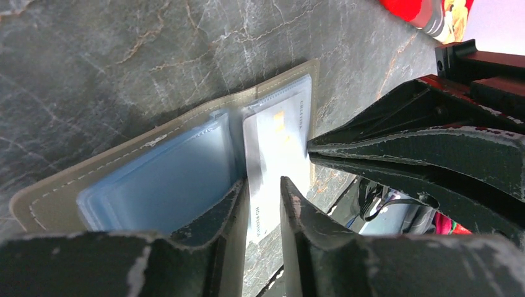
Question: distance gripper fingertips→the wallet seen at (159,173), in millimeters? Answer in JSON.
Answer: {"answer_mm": 58}

